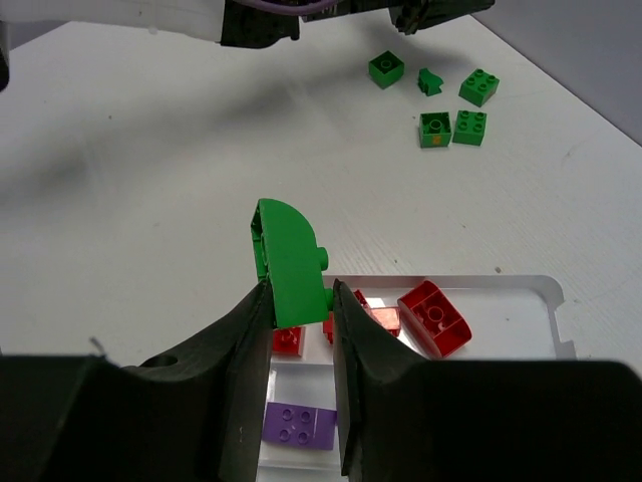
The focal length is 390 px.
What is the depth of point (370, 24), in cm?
54.9
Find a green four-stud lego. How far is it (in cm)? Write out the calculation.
Pixel: (435, 133)
Edges: (433, 112), (436, 145)
Apparent size = sqrt((436 - 433)**2 + (145 - 112)**2) = 33 px
Real size ~ 3.9 cm
Depth = focal length * real size / apparent size = 390 * 3.9 / 33 = 46.1 cm
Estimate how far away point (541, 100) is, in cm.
46.0
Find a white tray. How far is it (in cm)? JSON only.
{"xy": [507, 310], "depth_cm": 36.5}
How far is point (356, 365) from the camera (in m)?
0.076
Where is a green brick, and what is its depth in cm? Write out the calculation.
Pixel: (477, 89)
Edges: (471, 101), (487, 73)
Apparent size = sqrt((487 - 471)**2 + (101 - 73)**2) = 32 px
Real size ~ 3.7 cm
Depth = focal length * real size / apparent size = 390 * 3.7 / 32 = 45.1 cm
